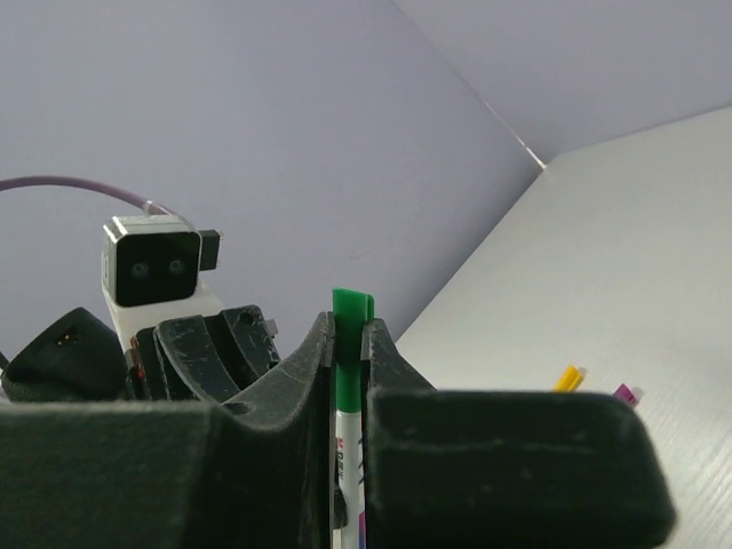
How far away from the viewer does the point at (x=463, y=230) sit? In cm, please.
Approx. 85.6 cm
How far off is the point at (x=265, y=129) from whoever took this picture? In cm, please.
Approx. 74.7 cm
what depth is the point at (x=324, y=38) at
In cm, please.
Approx. 76.4 cm
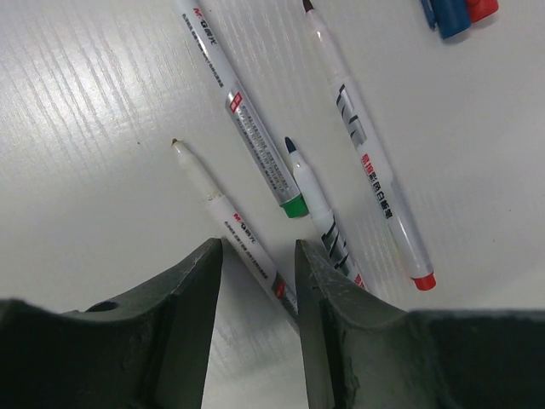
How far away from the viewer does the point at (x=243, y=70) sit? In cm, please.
Approx. 13.7 cm
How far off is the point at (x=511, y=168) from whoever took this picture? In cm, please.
Approx. 14.7 cm
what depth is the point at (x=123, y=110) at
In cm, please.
Approx. 13.9 cm
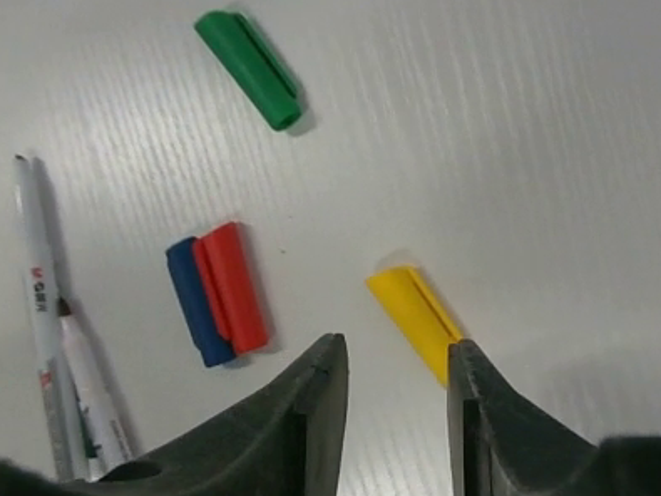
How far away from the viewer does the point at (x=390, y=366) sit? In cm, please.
Approx. 20.7 cm
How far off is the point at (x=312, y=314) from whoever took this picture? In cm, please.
Approx. 21.4 cm
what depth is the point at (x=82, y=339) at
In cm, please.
Approx. 23.8 cm
